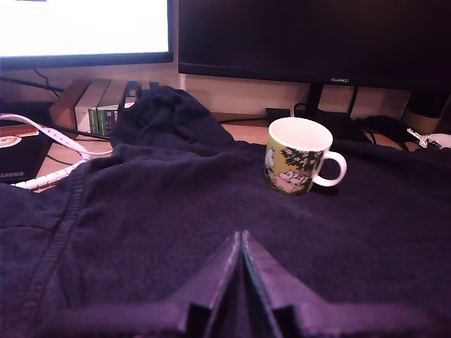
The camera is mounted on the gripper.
2 in of clearance, enough for the coffee cup at (299,156)? Yes or no?
No
Give me the range from the camera to the coffee cup at (299,156). A rough figure will do.
15 in
What is the depth value of the dark box at (17,152)? A rough figure will do.
17 in
